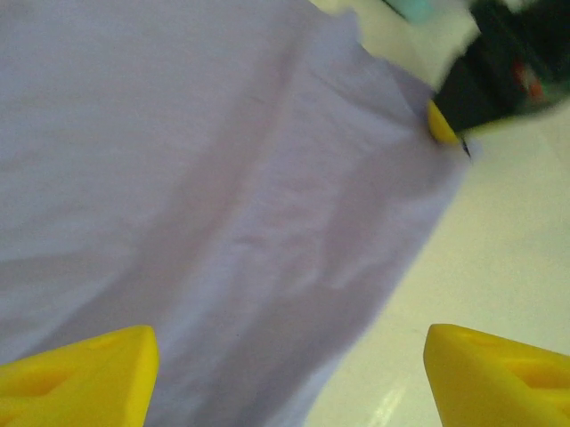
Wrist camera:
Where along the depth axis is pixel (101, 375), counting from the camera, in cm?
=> 6.8
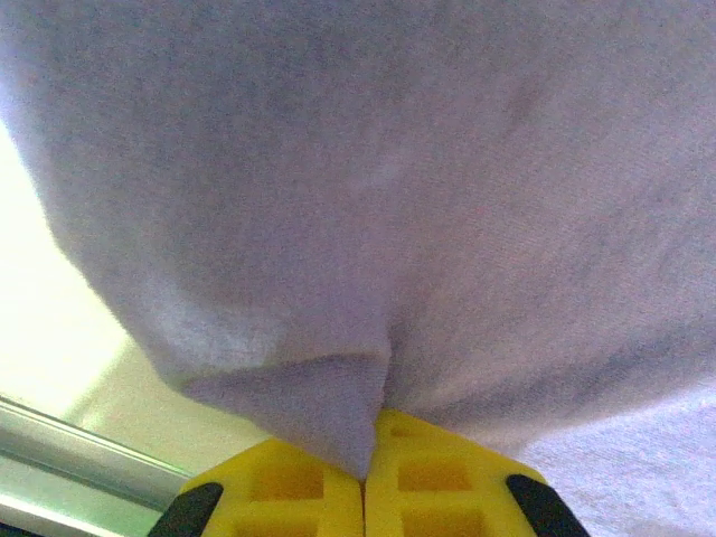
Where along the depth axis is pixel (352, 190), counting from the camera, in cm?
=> 7.0
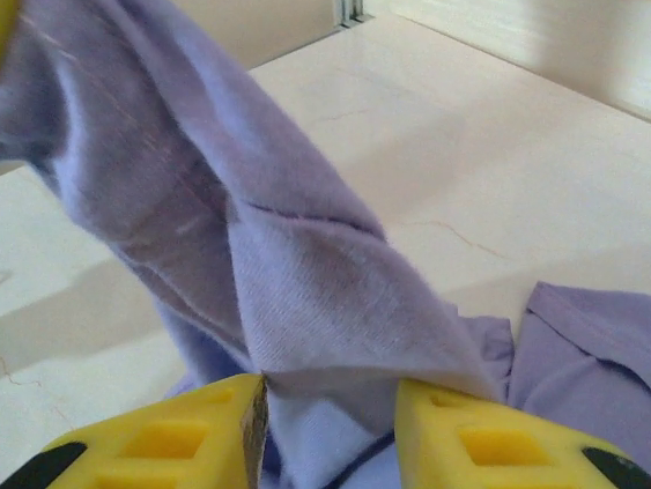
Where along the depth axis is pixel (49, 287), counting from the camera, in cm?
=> 43.0
